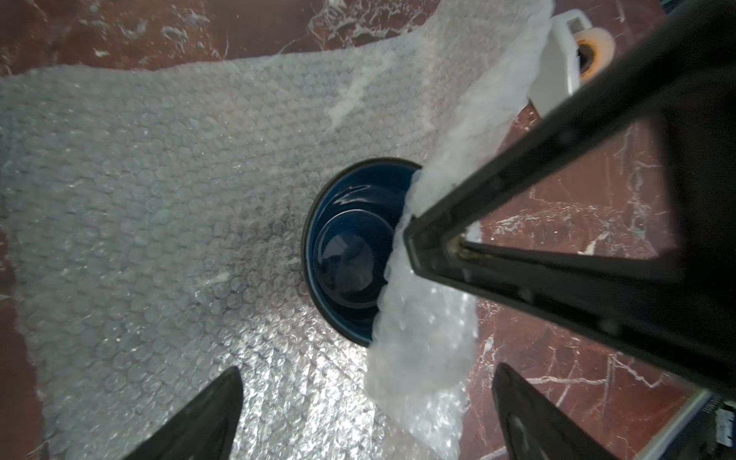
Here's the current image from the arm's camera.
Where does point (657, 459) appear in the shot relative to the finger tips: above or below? below
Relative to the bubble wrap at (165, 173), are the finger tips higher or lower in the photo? lower
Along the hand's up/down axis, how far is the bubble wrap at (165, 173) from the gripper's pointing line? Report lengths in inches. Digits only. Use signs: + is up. +1.6
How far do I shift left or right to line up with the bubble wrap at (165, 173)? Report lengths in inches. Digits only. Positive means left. +5.5
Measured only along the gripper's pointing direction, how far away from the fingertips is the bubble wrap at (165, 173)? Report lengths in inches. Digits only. 4.5
